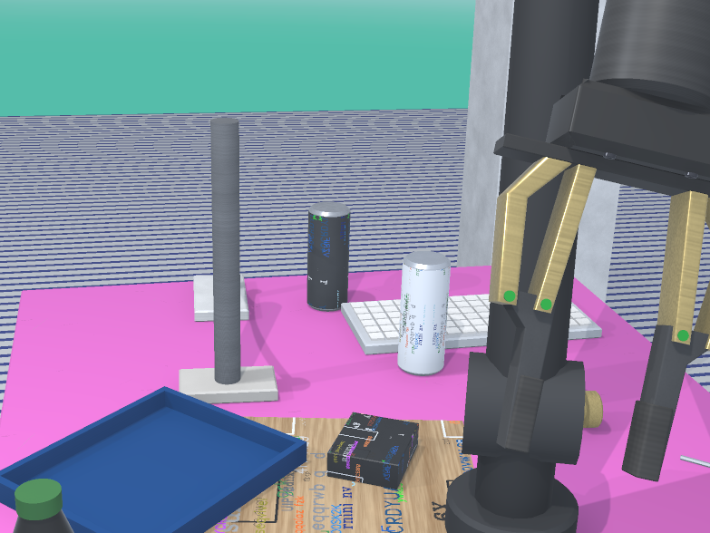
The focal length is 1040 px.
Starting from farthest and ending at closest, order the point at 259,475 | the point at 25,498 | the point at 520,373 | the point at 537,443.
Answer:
the point at 259,475 > the point at 537,443 > the point at 25,498 > the point at 520,373

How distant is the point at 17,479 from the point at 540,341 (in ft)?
2.17

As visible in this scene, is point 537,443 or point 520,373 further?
point 537,443

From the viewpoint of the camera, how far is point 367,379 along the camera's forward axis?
3.809ft

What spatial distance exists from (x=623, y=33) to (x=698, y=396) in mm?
817

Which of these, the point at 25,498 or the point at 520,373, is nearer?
the point at 520,373

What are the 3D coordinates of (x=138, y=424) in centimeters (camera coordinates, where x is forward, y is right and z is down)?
(104.3, -21.8, 15.9)

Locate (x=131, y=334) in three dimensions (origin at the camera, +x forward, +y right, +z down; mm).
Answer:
(1253, -269, 81)

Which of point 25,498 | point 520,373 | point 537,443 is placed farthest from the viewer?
point 537,443

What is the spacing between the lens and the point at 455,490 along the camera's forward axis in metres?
0.89

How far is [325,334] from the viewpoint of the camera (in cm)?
126.9

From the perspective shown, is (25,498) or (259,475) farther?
(259,475)

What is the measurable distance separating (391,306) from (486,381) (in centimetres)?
49.6

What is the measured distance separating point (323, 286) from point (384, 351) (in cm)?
14.5

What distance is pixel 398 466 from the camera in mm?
944

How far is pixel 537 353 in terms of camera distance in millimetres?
415

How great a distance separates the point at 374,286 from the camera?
4.666 ft

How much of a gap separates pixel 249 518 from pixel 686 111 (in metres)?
0.61

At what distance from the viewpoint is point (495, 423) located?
2.684ft

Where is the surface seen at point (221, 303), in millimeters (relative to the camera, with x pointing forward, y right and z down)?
(1073, -138, 38)

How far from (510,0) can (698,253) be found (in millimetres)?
1628

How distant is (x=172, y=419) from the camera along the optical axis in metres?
1.06

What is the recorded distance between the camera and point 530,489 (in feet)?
2.78
